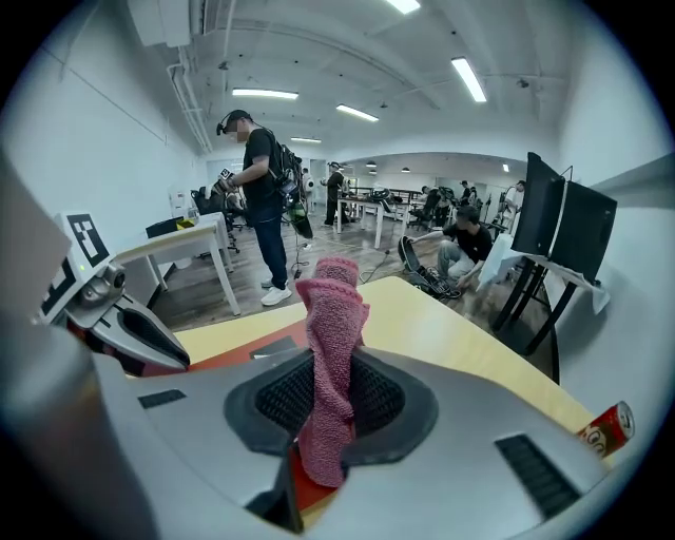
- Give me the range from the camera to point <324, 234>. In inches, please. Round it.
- 130 in.
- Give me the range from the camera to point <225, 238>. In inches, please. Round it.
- 63 in.
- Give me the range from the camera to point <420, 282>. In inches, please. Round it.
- 57 in.
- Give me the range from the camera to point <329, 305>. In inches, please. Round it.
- 4 in.
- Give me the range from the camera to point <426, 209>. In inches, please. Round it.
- 139 in.
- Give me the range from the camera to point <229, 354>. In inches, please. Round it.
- 6 in.
